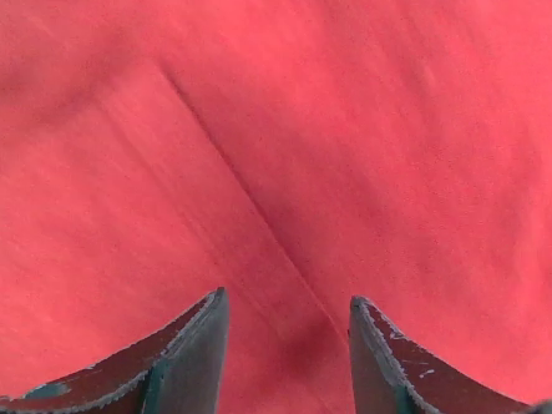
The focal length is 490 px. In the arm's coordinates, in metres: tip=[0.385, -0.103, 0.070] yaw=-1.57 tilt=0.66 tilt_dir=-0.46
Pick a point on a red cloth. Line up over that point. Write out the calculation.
Red cloth: at (454, 135)
Going straight down, the gripper lands at: (250, 252)
Gap right in the picture ~ 0.085 m
Gap up in the picture ~ 0.046 m
Picture right, in the arm's axes = (cos(yaw), sin(yaw)) = (cos(-1.57), sin(-1.57)) = (0.001, -1.000)
Picture up, in the arm's axes = (-sin(yaw), cos(yaw)) = (1.000, 0.001)
Move = gap right * picture right + gap up * picture up = 0.085 * (0.001, -1.000) + 0.046 * (1.000, 0.001) = (0.046, -0.085) m
New position = tip + move = (0.385, -0.103) + (0.046, -0.085) = (0.431, -0.188) m
Length of the move = sqrt(0.046**2 + (-0.085)**2) = 0.097 m
Lined up before moving (within 0.02 m)? 0.097 >= 0.02, so no
